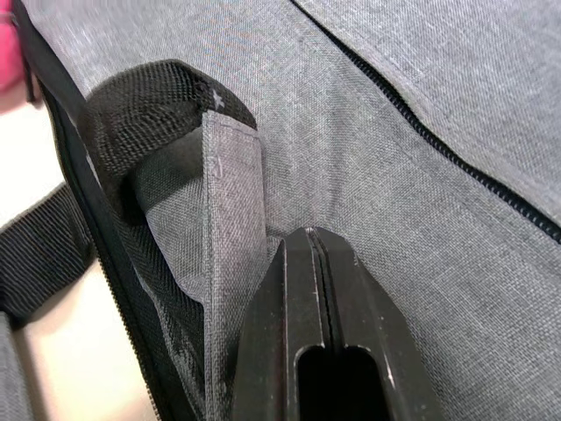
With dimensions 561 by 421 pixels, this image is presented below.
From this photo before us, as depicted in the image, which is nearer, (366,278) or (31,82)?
(366,278)

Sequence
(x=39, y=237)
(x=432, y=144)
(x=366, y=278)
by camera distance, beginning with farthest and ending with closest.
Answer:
1. (x=39, y=237)
2. (x=432, y=144)
3. (x=366, y=278)

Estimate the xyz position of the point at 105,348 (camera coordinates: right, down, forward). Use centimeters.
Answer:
(-5.5, 4.4, 10.7)

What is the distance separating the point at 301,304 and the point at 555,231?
6.3 cm

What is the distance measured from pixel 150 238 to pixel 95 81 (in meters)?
0.071

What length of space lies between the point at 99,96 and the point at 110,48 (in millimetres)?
58

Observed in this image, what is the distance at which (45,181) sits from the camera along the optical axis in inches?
5.27

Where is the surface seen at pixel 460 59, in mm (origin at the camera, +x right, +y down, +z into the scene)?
(53, -44, 100)

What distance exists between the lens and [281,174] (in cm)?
10.5

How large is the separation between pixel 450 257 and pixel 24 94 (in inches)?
7.02

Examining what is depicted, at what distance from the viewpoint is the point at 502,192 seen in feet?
0.277

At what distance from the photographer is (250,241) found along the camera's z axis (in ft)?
0.289

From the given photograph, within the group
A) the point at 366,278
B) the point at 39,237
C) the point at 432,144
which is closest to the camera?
the point at 366,278

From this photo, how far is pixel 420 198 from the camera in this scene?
3.70 inches

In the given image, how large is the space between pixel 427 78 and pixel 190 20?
0.297ft

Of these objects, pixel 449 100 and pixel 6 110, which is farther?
pixel 6 110

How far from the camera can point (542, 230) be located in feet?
0.260

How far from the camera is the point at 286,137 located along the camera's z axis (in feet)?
0.358

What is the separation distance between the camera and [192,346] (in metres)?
0.090

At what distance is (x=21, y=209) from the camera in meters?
0.130

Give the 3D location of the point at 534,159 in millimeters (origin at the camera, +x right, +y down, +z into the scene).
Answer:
(63, -12, 84)

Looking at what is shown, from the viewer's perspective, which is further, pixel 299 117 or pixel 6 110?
pixel 6 110

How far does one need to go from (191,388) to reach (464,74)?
0.376 feet
